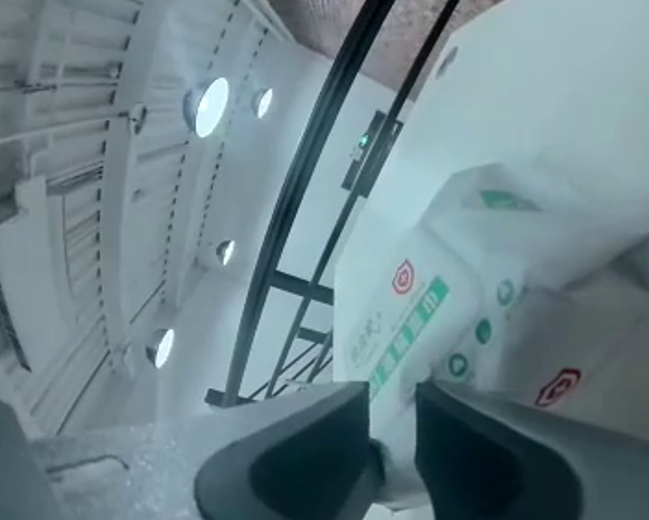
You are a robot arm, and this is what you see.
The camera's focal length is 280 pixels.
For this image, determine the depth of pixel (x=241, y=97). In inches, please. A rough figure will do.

207 inches

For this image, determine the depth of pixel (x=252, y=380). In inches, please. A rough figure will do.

205 inches

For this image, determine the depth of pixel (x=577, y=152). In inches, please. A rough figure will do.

4 inches

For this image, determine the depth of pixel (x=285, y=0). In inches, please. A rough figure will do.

100 inches

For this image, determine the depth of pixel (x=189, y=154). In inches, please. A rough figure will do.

173 inches

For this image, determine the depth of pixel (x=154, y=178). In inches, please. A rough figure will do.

150 inches

